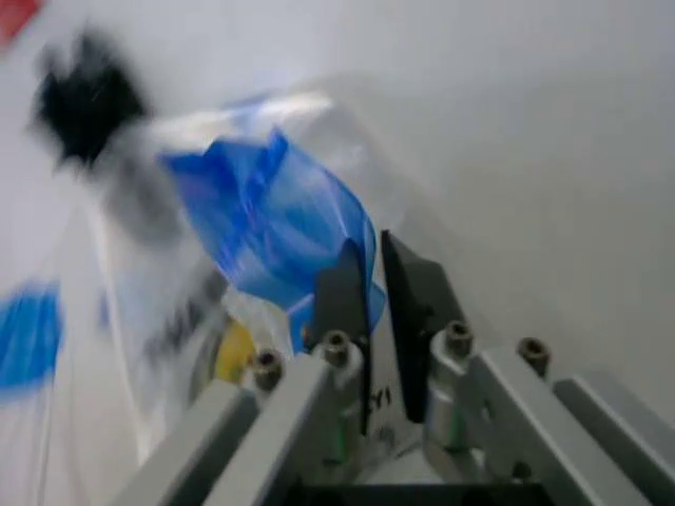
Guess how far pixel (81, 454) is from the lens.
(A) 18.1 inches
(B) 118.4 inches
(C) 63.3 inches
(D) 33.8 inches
A
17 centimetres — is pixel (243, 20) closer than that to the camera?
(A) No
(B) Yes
A
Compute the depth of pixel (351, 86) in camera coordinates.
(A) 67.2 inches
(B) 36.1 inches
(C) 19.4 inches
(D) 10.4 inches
D
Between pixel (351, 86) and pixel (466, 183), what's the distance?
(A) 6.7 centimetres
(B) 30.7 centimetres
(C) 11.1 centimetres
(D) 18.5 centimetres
C
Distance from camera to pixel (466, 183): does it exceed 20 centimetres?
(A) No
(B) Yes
B
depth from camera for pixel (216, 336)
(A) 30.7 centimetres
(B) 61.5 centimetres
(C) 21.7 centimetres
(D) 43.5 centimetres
A
